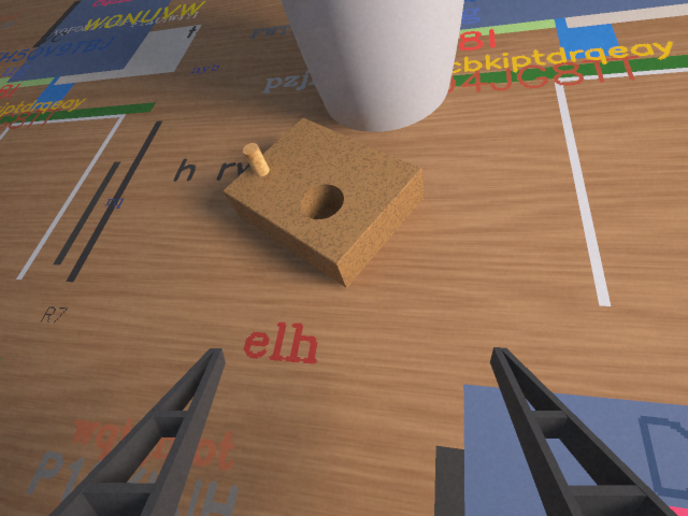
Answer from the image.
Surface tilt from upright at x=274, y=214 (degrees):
90°
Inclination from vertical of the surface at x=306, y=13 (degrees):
4°
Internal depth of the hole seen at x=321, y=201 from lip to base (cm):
1.8 cm
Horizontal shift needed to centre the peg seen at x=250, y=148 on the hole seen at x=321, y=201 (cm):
4.0 cm
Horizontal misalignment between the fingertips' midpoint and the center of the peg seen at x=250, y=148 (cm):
12.1 cm
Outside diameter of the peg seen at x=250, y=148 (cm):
0.7 cm
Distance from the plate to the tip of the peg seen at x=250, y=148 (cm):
1.5 cm
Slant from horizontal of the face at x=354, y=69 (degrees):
85°
